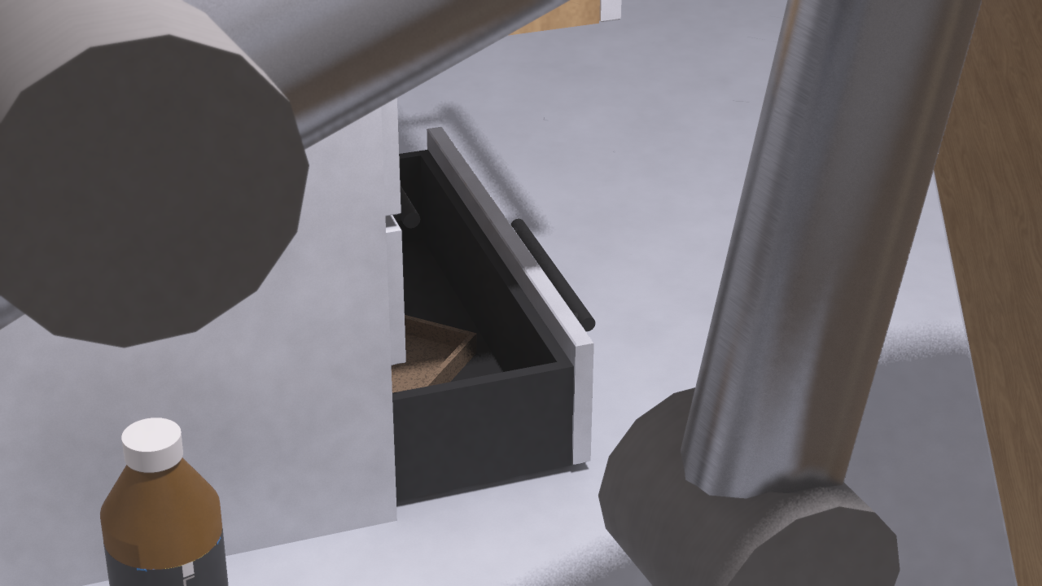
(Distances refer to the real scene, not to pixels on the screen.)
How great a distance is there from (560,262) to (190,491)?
0.514m

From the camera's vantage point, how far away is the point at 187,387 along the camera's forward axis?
1.050 meters

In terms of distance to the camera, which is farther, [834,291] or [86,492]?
[86,492]

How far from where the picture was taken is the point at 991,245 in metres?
3.090

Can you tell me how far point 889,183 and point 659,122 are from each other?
0.810 m

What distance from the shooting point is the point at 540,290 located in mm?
1193

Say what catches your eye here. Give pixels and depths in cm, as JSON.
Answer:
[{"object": "bottle", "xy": [161, 515], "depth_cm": 95.4}]

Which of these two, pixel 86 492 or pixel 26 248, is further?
pixel 86 492

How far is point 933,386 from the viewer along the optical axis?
1.276 meters

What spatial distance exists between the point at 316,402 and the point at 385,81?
46.7cm

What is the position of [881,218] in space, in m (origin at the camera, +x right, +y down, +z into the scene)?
(0.161, -0.033, 0.834)

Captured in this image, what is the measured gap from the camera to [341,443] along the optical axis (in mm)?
1104

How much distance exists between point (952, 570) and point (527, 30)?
40.7 centimetres

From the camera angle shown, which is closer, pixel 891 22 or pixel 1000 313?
pixel 891 22

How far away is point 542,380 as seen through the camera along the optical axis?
3.756ft

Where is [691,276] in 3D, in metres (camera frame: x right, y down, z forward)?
(0.128, -0.013, 1.402)

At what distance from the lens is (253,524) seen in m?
1.112

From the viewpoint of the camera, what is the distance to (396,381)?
1.257 m
